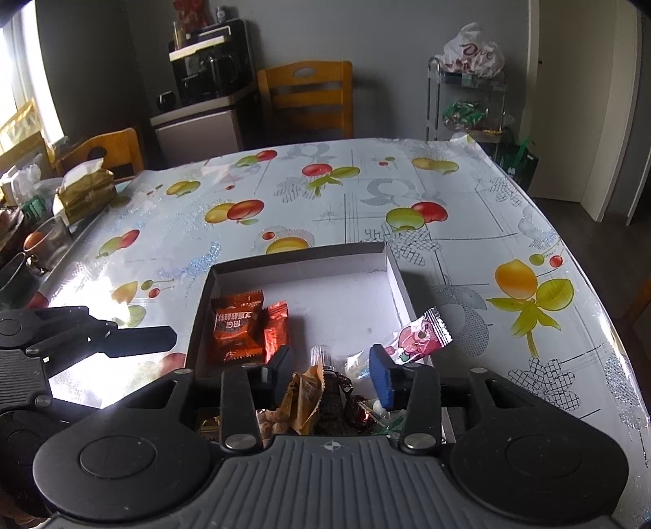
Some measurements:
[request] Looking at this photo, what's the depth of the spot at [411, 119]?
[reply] approx. 1324mm
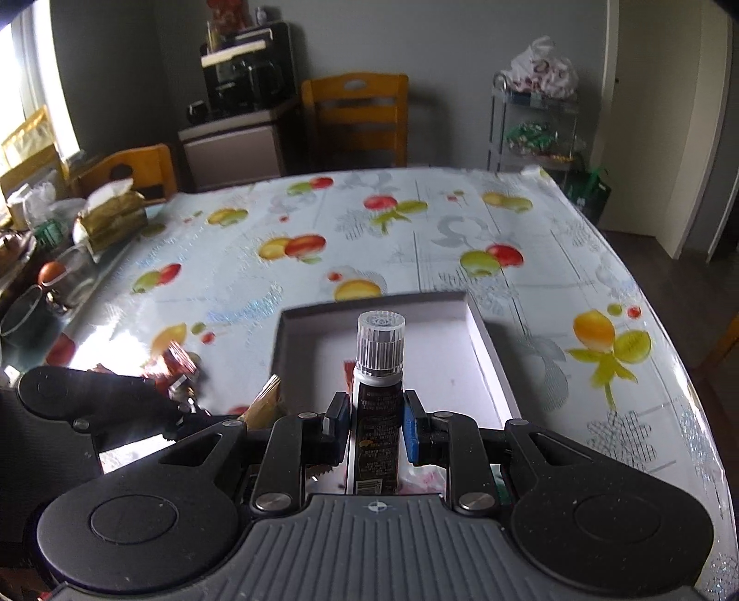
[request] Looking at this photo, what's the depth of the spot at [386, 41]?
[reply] approx. 1070mm
